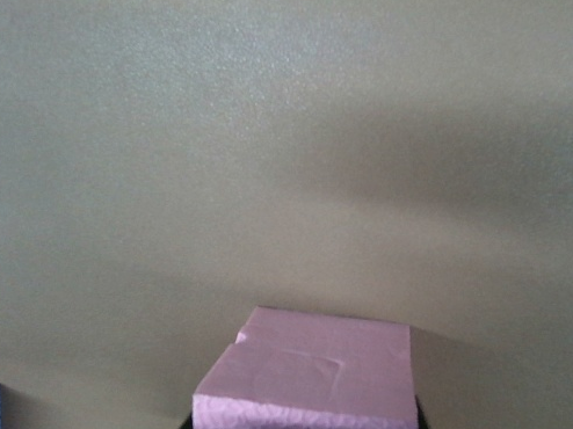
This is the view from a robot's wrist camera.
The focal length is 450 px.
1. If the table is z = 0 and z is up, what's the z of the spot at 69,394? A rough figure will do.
about 0 centimetres
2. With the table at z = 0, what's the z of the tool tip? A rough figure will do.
about 2 centimetres
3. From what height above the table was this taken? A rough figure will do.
about 16 centimetres
